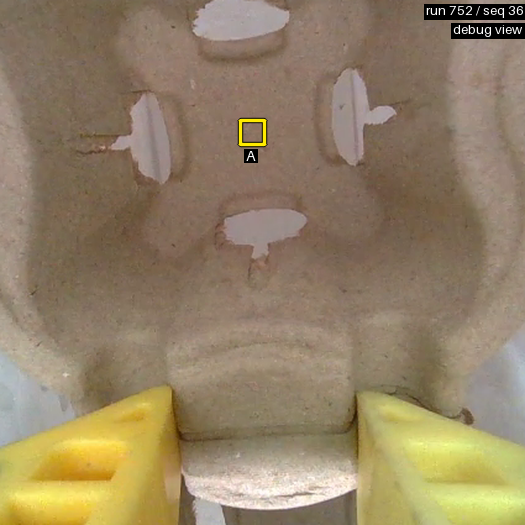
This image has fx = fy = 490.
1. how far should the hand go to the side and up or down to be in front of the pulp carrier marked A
0.4 cm to the left and 4.4 cm up
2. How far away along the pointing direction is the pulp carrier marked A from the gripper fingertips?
4.7 cm
